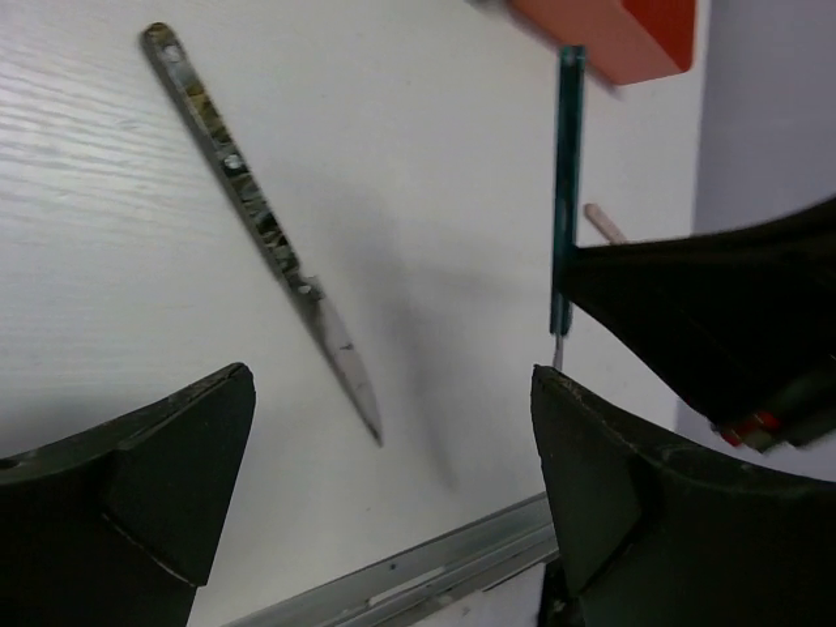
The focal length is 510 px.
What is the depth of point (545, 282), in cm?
42.7
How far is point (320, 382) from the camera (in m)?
0.275
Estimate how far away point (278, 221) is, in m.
0.250
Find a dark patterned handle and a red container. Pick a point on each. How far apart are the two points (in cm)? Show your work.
Dark patterned handle: pixel (242, 196), depth: about 23.0 cm
Red container: pixel (614, 33), depth: about 39.3 cm
Gap in the image plane: about 28.8 cm
Depth gap = 39.3 - 23.0 = 16.3 cm
Distance = sqrt(gap in the image plane^2 + depth gap^2) = sqrt(28.8^2 + 16.3^2) = 33.1 cm
